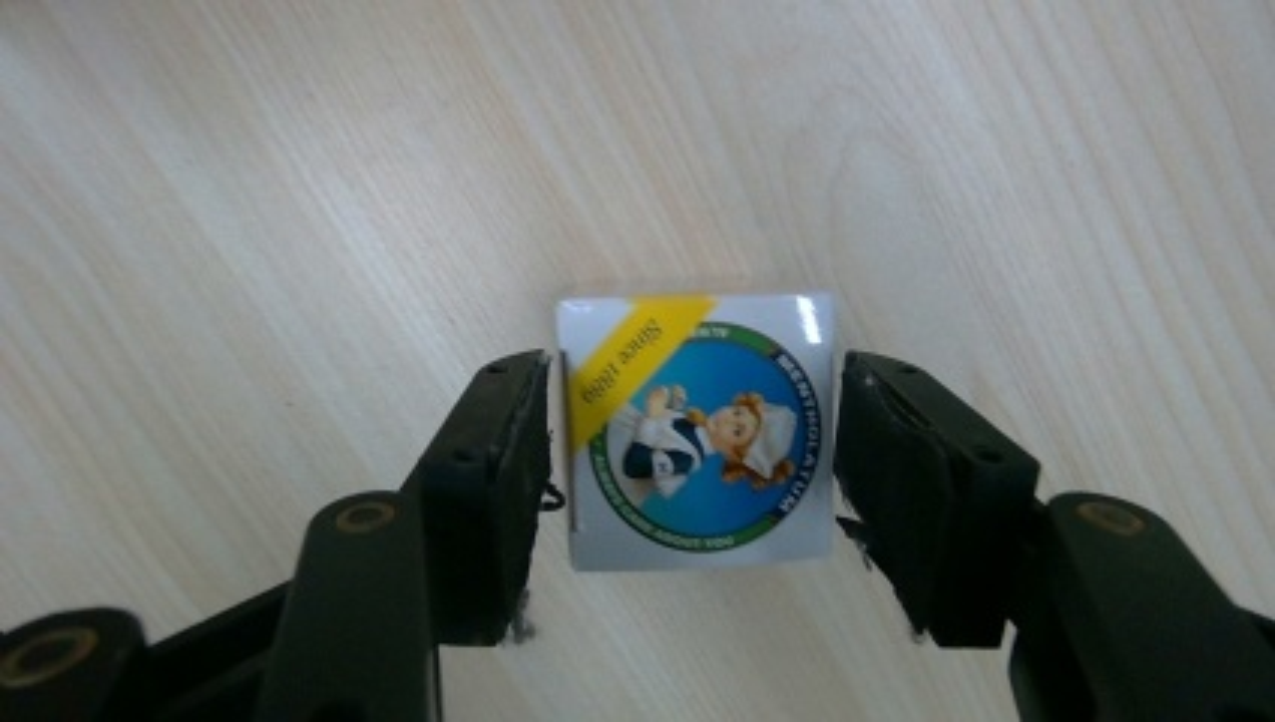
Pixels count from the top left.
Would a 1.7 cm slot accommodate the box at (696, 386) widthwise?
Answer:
No.
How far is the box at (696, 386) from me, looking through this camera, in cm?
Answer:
10.1 cm.
